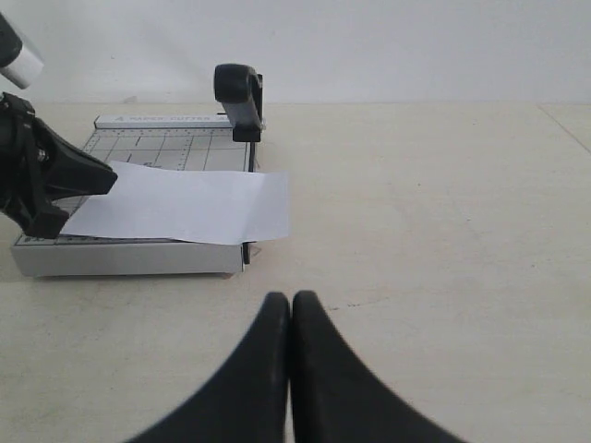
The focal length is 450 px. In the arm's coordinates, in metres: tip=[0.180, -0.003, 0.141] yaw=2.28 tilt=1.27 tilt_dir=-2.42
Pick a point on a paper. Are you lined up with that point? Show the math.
Paper: pixel (199, 207)
Spot straight below the gripper: below the image
Gap right in the image ≈ -0.080 m
Gap up in the image ≈ 0.237 m
Image right, in the arm's axes = (cos(yaw), sin(yaw)) = (cos(2.28), sin(2.28)) = (-0.651, 0.759)
Image up, in the arm's axes = (-sin(yaw), cos(yaw)) = (-0.759, -0.651)
Move = gap right × image right + gap up × image up = -0.080 × (-0.651, 0.759) + 0.237 × (-0.759, -0.651) = (-0.128, -0.215) m
New position = tip + move = (0.180, -0.003) + (-0.128, -0.215) = (0.052, -0.218) m
Length of the move = √((-0.128)² + (-0.215)²) = 0.250 m
Lined up (within 0.02 m)? 0.250 ≥ 0.02, so no
